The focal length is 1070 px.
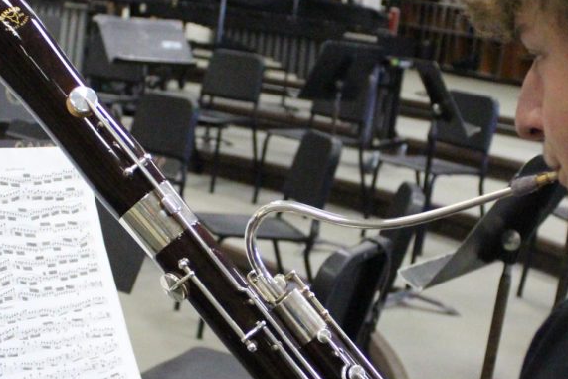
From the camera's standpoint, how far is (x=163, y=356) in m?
4.08

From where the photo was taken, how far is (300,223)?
6044 mm

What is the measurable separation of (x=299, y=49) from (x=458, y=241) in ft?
10.1

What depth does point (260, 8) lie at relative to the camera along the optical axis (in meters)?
9.47

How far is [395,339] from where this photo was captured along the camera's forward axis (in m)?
4.41

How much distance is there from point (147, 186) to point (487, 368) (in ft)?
3.98

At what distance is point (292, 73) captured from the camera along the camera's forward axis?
9.23 meters

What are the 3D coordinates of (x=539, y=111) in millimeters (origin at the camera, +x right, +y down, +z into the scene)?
(223, -68, 940)

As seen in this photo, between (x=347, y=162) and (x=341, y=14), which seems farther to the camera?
(x=341, y=14)

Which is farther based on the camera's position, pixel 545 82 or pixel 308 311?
pixel 308 311

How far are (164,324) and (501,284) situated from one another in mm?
2298

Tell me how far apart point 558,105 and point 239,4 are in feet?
28.6

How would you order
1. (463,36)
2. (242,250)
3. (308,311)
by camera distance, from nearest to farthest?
(308,311), (242,250), (463,36)

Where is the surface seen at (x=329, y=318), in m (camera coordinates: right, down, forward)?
(0.06, 0.16, 1.34)

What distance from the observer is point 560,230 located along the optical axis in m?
6.14

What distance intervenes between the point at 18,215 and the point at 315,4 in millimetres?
7652

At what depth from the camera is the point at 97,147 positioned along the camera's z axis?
4.51ft

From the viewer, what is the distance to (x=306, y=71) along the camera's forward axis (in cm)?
895

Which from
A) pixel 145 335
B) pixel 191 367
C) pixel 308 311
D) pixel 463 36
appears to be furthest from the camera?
pixel 463 36

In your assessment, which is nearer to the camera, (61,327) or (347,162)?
(61,327)

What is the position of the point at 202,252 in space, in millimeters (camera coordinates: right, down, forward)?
(-104, 80, 1365)

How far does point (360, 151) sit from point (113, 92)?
2.80 metres

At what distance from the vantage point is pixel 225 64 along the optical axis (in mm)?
6941
